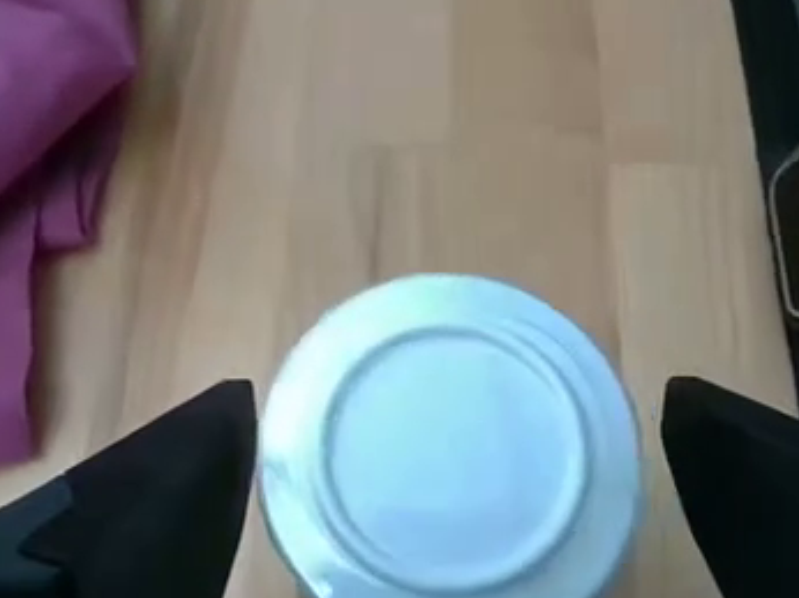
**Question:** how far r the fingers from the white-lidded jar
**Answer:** Around 2.3 cm, I'd say.

